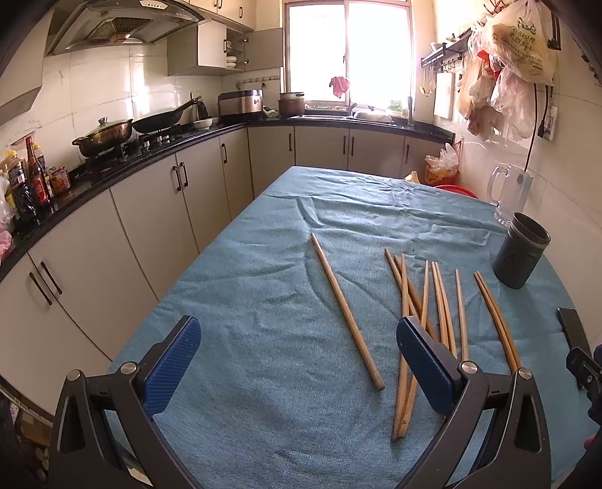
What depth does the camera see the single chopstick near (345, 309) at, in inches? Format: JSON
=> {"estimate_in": 9.3}
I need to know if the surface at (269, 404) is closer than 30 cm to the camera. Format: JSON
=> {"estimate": true}
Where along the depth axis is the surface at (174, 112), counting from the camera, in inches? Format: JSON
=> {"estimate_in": 36.9}
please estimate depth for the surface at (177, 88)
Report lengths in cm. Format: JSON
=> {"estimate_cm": 127.0}
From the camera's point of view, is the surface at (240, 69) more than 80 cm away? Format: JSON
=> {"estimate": true}
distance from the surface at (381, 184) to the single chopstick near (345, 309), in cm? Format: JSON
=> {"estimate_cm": 41.8}
